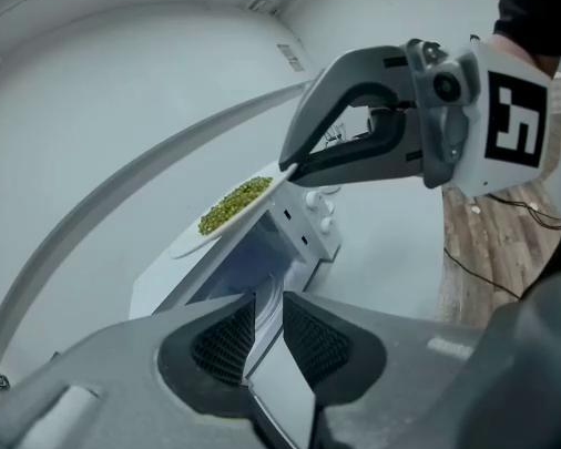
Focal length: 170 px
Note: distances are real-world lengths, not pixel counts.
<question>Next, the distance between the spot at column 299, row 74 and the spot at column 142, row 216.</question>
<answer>114.3 inches.</answer>
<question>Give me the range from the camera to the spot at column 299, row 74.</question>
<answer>82.2 inches.</answer>
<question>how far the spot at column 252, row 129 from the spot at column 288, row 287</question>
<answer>68.5 inches.</answer>
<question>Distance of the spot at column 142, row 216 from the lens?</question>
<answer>37.8 inches.</answer>
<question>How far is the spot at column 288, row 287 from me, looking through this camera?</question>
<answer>15.0 inches.</answer>
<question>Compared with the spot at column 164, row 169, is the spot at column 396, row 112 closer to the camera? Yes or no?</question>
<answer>Yes.</answer>
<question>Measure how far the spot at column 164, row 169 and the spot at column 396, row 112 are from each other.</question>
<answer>54.8 inches.</answer>
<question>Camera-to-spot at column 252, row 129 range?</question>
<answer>63.9 inches.</answer>
